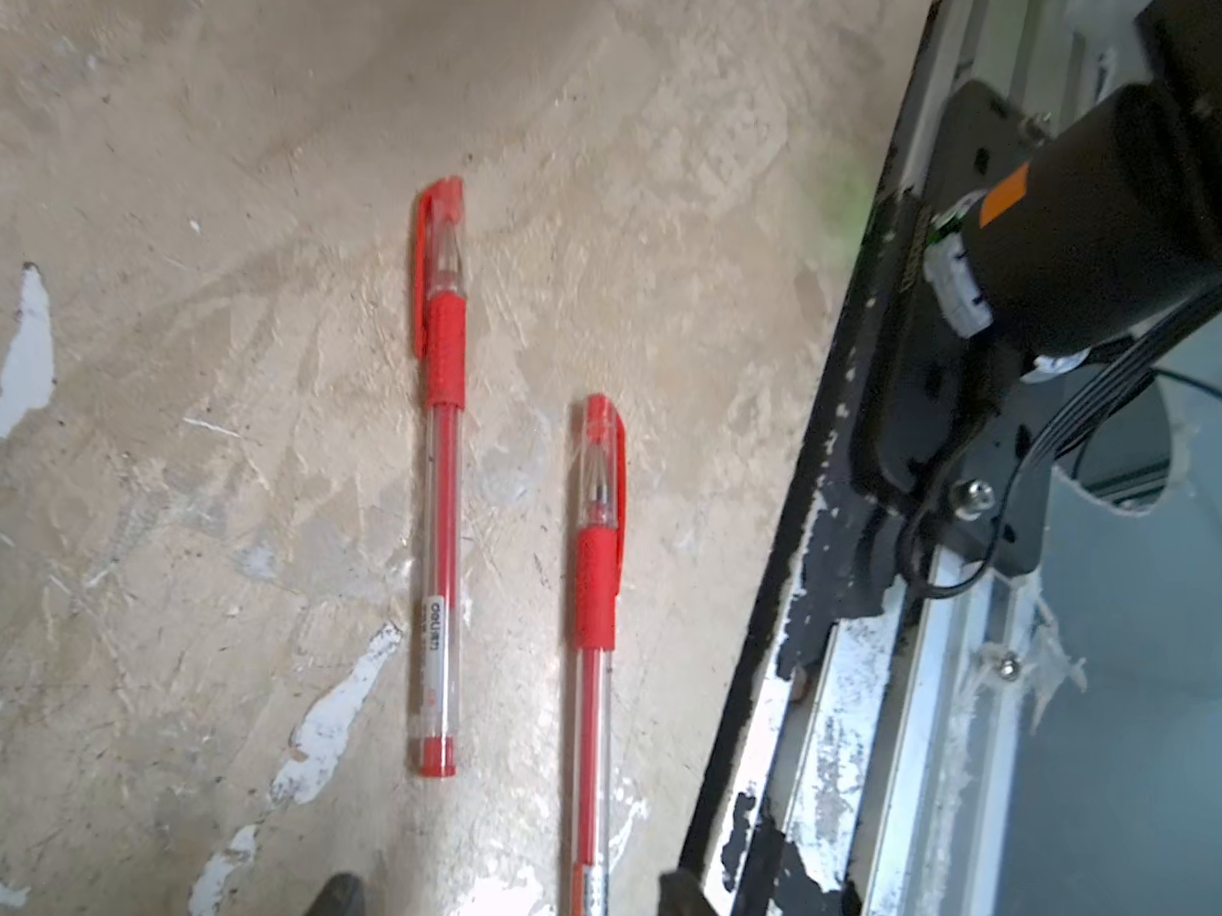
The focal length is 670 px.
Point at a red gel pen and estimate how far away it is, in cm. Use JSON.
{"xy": [438, 218], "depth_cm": 18.3}
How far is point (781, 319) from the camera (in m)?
0.228
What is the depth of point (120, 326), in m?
0.157
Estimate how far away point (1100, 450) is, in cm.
25.9
